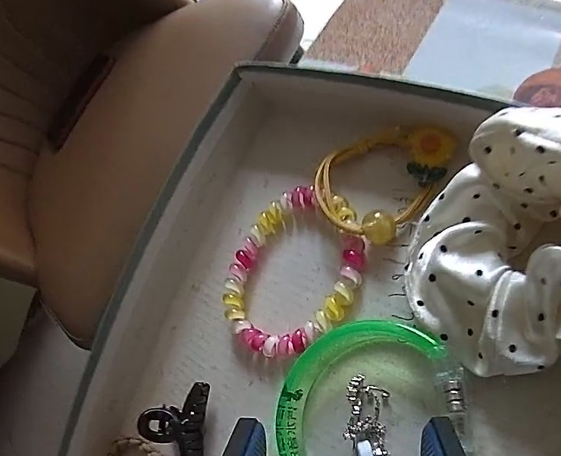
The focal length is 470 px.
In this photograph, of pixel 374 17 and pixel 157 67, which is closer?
pixel 374 17

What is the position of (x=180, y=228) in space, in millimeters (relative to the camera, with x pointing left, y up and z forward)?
(49, 1, 227)

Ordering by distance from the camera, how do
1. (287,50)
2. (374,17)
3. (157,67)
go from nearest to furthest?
1. (374,17)
2. (287,50)
3. (157,67)

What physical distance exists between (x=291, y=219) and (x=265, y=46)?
0.360 m

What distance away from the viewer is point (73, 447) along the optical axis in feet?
0.679

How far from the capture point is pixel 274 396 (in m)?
0.184

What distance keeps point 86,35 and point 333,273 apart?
2.368ft

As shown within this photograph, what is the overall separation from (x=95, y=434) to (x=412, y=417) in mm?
166

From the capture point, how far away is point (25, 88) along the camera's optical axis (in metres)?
0.722

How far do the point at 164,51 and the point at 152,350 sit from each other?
48.8 cm

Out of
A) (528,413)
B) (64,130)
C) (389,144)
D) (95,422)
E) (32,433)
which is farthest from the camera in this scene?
(32,433)

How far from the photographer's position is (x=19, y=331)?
48.83 inches

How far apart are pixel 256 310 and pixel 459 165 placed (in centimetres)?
10.5

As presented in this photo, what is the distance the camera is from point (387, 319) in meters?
0.155

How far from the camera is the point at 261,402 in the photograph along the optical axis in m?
0.186

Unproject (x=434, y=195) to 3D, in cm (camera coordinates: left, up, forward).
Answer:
(-5.9, 1.4, 17.5)

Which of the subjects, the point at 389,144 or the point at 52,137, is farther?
the point at 52,137

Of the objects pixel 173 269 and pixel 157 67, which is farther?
pixel 157 67

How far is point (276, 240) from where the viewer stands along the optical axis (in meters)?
0.211

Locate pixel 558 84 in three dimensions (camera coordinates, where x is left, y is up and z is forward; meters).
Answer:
(-0.117, 0.068, 0.171)

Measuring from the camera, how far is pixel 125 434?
224 mm

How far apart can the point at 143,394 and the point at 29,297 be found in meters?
1.196

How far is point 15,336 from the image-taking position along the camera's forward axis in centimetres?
123.6
